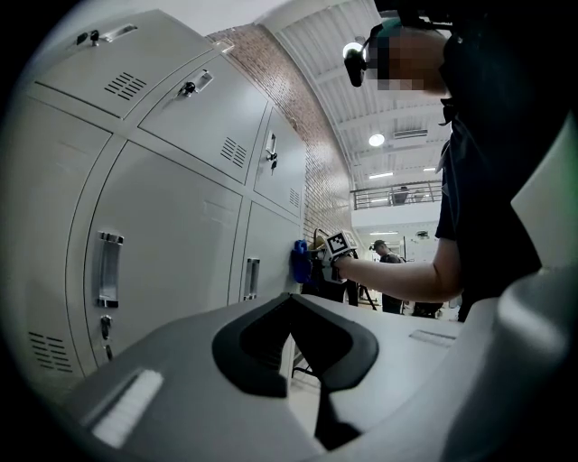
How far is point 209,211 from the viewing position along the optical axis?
0.245 meters

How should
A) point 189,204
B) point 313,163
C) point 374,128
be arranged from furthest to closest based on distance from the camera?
point 374,128 → point 313,163 → point 189,204

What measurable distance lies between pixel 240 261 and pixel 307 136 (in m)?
2.439

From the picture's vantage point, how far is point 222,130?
0.267 metres

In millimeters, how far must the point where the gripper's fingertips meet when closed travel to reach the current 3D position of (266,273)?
280

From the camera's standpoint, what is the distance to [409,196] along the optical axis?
14.917 ft

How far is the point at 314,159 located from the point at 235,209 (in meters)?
2.322

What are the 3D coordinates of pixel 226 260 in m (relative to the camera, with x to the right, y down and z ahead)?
(-0.135, 0.065, 0.270)

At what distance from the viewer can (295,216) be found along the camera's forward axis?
1.774 feet

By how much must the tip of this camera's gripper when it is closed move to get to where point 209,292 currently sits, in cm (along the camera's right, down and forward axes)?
(-16.3, 7.0, 11.9)

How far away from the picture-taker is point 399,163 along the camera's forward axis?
4344 millimetres

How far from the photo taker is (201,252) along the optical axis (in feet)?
0.743

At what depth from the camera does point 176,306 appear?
0.172 m

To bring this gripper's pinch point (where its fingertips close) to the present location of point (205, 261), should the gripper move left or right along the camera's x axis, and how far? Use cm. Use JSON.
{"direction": "left", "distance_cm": 16.8}

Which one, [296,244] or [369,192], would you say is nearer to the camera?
[296,244]

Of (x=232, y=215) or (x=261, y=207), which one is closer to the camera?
(x=232, y=215)

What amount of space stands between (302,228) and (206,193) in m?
0.407

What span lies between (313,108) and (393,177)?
4.626 meters

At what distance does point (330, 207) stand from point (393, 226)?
3.618 meters

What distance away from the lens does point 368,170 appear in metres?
5.007

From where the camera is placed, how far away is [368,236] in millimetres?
5296

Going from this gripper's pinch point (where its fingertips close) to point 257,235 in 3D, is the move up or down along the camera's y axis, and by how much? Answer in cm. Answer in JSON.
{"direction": "up", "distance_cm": 3.9}

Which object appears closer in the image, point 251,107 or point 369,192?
point 251,107

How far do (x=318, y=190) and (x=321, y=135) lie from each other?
158.0cm

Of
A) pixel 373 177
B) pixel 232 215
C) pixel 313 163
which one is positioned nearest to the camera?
pixel 232 215

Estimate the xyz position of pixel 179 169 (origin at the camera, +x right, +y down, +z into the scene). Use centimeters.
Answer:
(-19.9, -10.9, 19.3)

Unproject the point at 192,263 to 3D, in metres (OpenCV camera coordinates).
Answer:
(-0.173, 0.060, 0.210)
